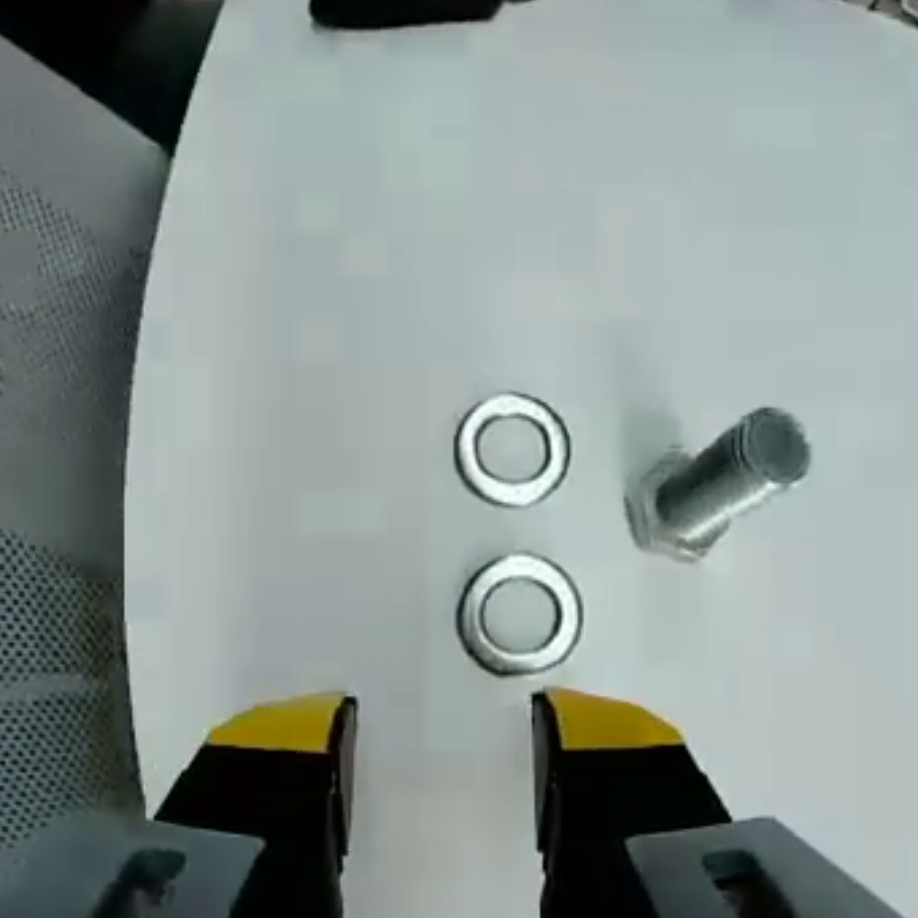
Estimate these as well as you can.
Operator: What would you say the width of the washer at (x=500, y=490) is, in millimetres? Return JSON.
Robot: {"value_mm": 35}
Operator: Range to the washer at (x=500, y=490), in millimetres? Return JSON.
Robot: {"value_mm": 173}
